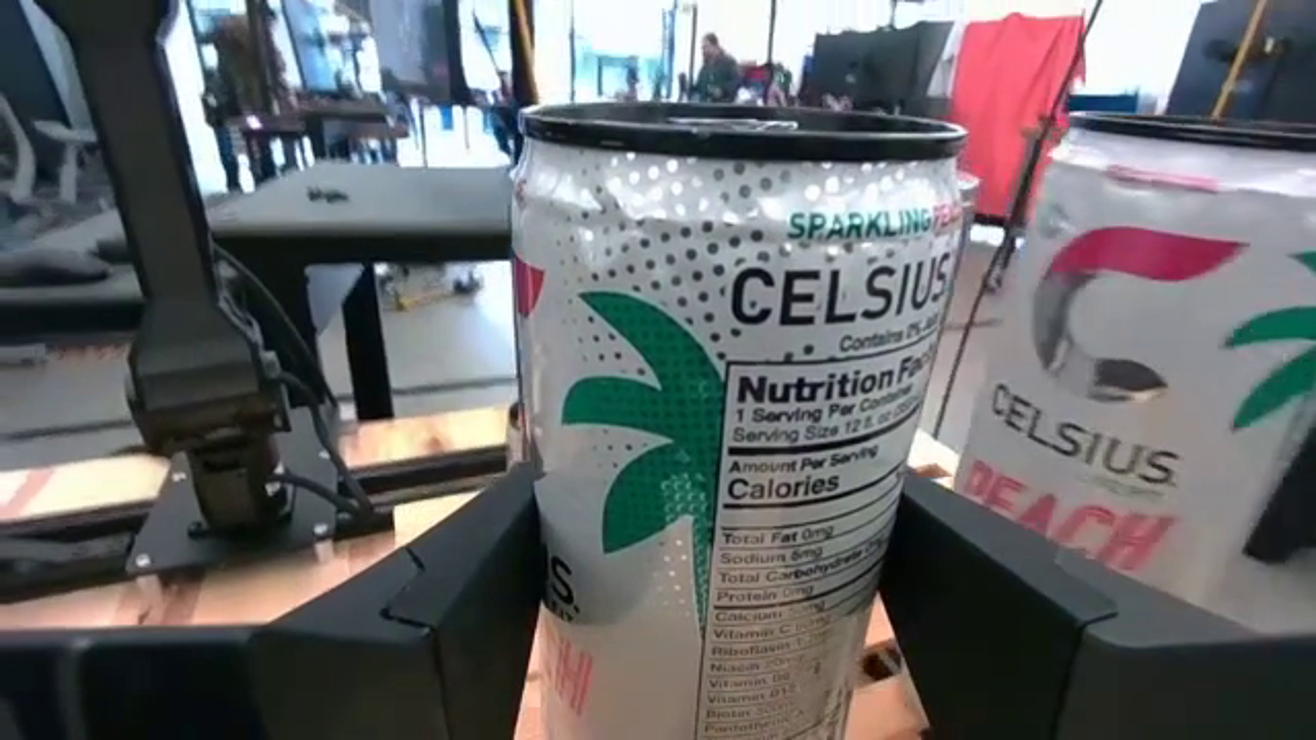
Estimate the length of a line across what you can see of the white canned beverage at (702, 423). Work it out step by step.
Physical size ≈ 5.0 cm
Edges: (523, 419), (913, 429)
Size in the image = √((913 - 523)² + (429 - 419)²) = 390 px
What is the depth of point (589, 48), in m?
4.82
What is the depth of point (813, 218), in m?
0.07
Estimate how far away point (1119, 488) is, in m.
0.13
